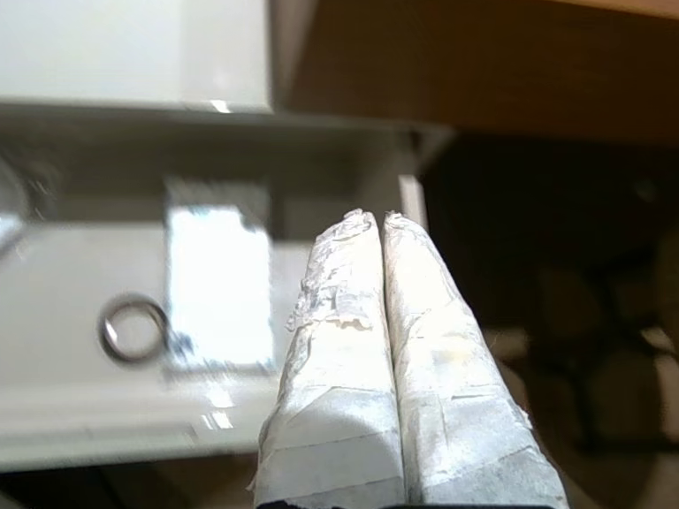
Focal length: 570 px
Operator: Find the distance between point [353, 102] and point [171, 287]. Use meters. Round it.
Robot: about 0.25 meters
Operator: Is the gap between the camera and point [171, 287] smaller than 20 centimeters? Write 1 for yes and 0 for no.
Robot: 0
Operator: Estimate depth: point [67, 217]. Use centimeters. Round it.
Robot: about 56 centimeters
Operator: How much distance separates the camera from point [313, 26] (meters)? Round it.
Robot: about 0.33 meters
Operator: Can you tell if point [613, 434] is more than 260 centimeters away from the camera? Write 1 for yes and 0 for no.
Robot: 0
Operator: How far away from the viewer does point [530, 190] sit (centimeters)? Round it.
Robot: about 121 centimeters
